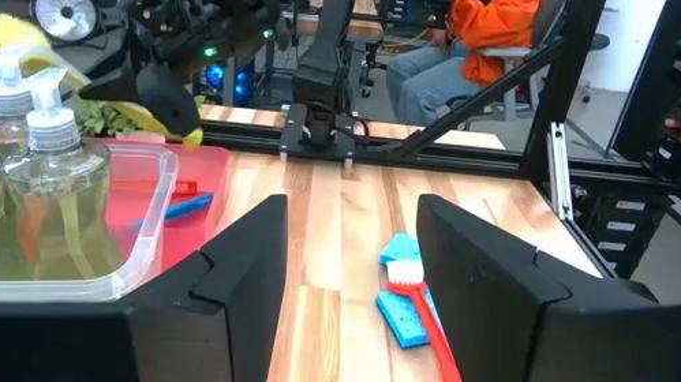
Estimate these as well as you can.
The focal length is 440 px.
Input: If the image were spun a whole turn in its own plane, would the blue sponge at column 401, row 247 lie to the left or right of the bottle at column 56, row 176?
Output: right
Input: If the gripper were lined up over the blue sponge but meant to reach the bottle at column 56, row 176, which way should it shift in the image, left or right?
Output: left
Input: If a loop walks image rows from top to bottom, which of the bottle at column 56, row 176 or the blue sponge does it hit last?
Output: the blue sponge
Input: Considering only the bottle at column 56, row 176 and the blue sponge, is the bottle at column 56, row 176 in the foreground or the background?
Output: the foreground
